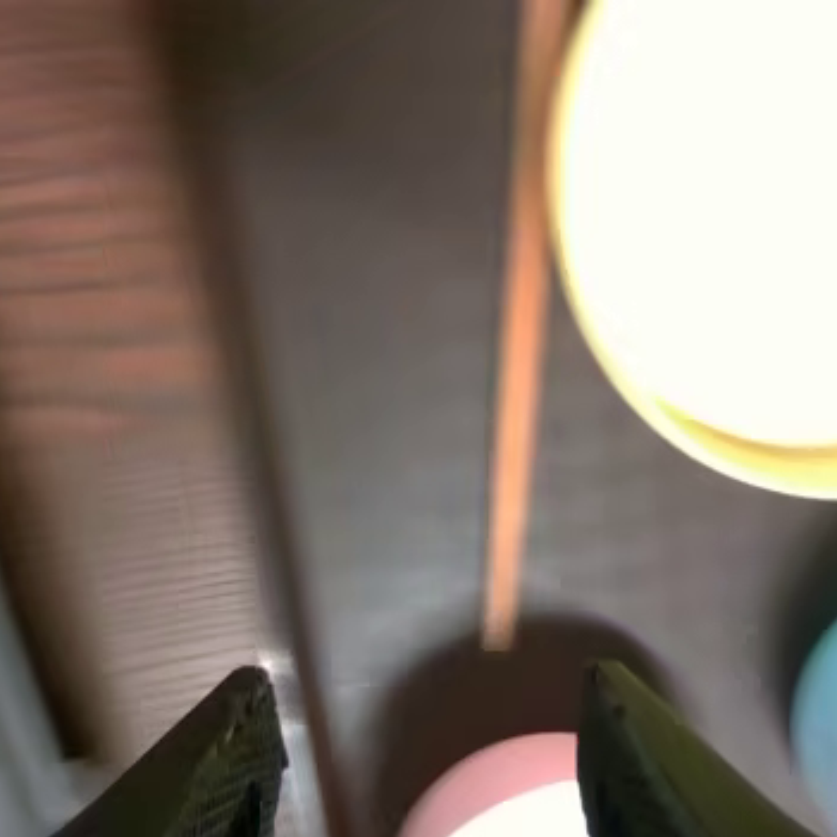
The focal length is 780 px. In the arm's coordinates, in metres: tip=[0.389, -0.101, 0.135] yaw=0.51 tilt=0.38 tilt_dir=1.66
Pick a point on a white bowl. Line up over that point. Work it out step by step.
White bowl: pixel (516, 819)
Spot straight below the gripper: (334, 489)
Gap right in the image ≈ 0.047 m
Gap up in the image ≈ -0.085 m
Image right, in the arm's axes = (cos(yaw), sin(yaw)) = (cos(0.51), sin(0.51)) = (0.873, 0.488)
Image up, in the arm's axes = (-sin(yaw), cos(yaw)) = (-0.488, 0.873)
Move = gap right * image right + gap up * image up = 0.047 * (0.873, 0.488) + (-0.085) * (-0.488, 0.873) = (0.083, -0.051) m
Goal = tip + move = (0.389, -0.101) + (0.083, -0.051) = (0.472, -0.152) m
Distance to move = sqrt(0.083^2 + (-0.051)^2) = 0.097 m
Lined up before the move (within 0.02 m)? 0.097 >= 0.02, so no
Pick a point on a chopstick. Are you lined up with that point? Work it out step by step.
Chopstick: pixel (516, 358)
Spot straight below the gripper: (334, 489)
Gap right in the image ≈ 0.054 m
Gap up in the image ≈ 0.040 m
Image right, in the arm's axes = (cos(yaw), sin(yaw)) = (cos(0.51), sin(0.51)) = (0.873, 0.488)
Image up, in the arm's axes = (-sin(yaw), cos(yaw)) = (-0.488, 0.873)
Move = gap right * image right + gap up * image up = 0.054 * (0.873, 0.488) + 0.040 * (-0.488, 0.873) = (0.028, 0.061) m
Goal = tip + move = (0.389, -0.101) + (0.028, 0.061) = (0.417, -0.040) m
Distance to move = sqrt(0.028^2 + 0.061^2) = 0.067 m
Lined up (within 0.02 m)? 0.067 >= 0.02, so no
